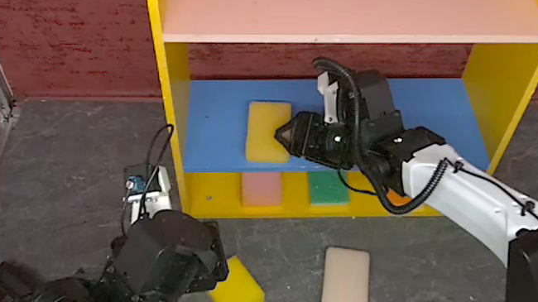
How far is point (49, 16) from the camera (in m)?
1.114
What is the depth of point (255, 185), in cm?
105.8
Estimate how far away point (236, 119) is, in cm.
101.0
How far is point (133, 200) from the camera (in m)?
0.608
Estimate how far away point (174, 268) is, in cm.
51.2
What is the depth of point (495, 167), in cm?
95.6
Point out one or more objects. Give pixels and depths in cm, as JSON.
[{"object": "beige white sponge", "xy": [346, 280], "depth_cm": 95.8}]
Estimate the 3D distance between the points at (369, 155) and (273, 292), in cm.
33.6
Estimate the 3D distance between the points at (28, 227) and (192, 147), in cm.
32.9
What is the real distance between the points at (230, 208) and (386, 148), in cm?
41.2
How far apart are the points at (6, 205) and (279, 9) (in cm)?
62.9
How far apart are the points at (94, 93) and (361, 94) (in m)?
0.714
